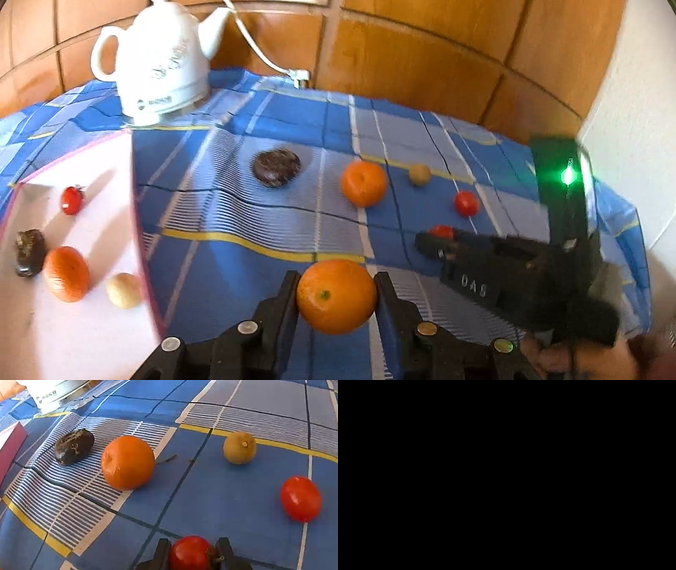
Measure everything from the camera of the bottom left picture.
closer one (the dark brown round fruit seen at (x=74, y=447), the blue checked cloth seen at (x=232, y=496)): The blue checked cloth.
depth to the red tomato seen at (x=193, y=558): 10 cm.
